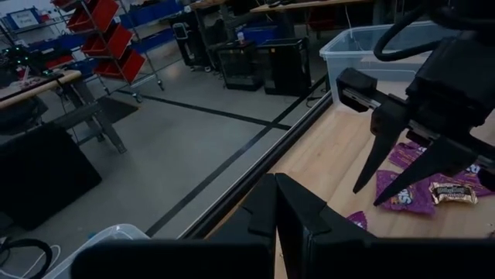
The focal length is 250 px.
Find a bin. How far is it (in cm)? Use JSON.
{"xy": [117, 36], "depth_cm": 320.2}
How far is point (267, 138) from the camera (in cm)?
210.0
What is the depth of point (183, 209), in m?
1.651
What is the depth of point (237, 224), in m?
0.064
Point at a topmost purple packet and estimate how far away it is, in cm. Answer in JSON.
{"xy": [406, 152], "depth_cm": 42.2}
